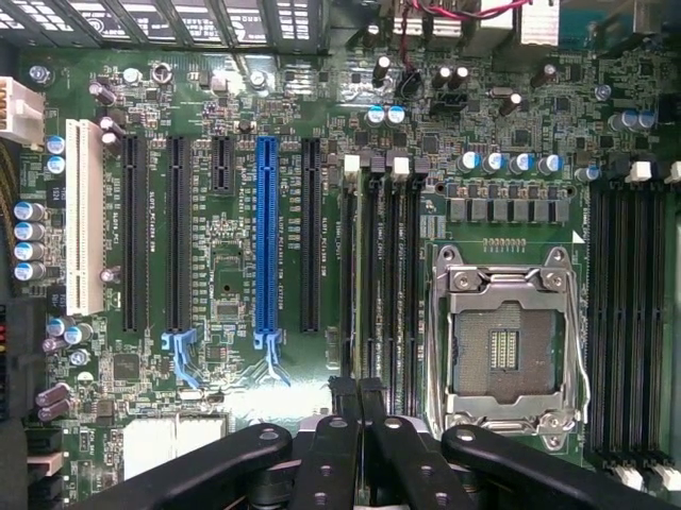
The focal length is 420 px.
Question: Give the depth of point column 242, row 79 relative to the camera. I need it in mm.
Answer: About 198 mm

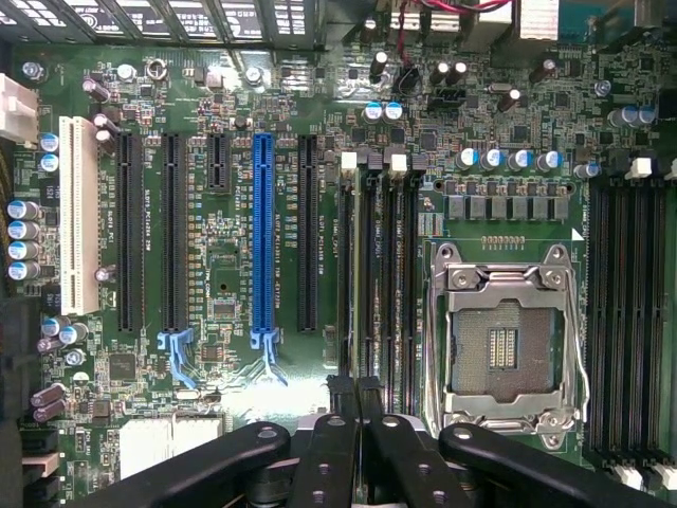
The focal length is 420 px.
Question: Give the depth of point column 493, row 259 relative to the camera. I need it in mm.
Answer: About 204 mm

